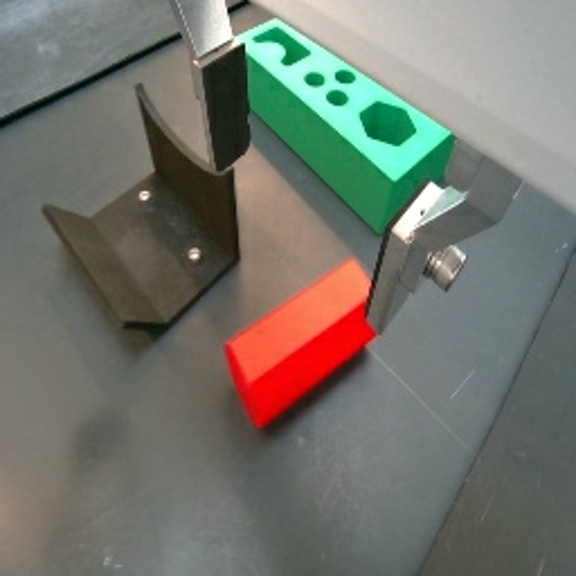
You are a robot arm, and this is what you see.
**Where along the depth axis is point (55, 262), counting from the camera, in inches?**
roughly 11.8 in

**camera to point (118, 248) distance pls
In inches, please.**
roughly 11.8 in

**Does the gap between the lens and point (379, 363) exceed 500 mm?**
no

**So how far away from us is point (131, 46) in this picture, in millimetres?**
roughly 445 mm

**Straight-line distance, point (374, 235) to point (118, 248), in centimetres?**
roughly 22.7 cm

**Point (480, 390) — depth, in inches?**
roughly 10.1 in

